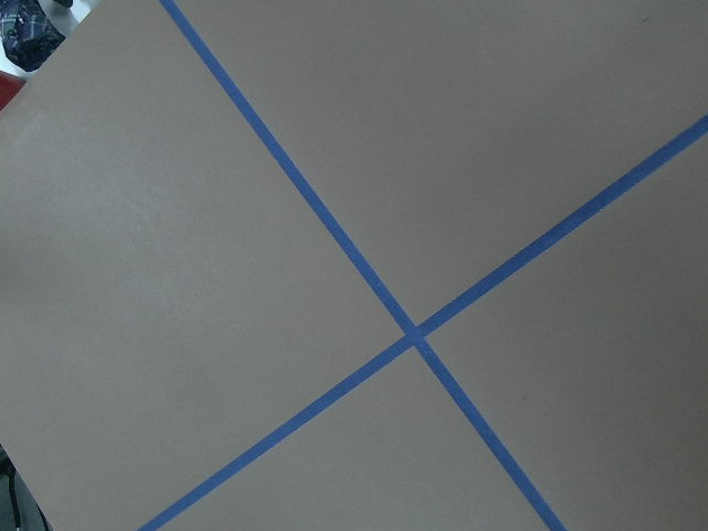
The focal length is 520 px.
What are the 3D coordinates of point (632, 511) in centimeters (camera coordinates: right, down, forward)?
(19.4, 17.1, 36.1)

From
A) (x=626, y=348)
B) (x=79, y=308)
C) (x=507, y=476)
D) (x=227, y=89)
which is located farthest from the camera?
(x=79, y=308)

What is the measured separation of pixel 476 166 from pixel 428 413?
18.8 cm

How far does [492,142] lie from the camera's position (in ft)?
1.24

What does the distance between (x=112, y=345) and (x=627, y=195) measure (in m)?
0.44

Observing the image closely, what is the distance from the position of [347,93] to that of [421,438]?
27.1 centimetres

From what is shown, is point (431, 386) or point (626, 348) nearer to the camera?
point (626, 348)

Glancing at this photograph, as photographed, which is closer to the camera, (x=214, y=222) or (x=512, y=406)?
(x=512, y=406)

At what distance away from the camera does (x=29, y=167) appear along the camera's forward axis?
489 millimetres

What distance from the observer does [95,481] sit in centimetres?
48.1

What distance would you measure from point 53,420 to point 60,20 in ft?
1.41

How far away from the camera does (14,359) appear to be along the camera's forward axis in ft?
1.65

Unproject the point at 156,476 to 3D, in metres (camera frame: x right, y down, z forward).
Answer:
(-0.176, 0.188, 0.463)

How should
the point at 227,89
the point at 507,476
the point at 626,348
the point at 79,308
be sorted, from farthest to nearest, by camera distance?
the point at 79,308
the point at 227,89
the point at 507,476
the point at 626,348

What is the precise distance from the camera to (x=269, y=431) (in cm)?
43.3

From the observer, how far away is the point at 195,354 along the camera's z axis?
0.45 m

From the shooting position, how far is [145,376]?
1.518 feet

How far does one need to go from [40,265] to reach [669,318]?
0.53m

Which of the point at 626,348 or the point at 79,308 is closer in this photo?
the point at 626,348

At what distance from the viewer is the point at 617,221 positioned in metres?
0.36

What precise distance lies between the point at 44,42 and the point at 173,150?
0.25 m

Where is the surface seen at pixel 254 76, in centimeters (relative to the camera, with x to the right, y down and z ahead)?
(-8.1, -15.3, 42.5)

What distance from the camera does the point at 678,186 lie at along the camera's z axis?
347 mm
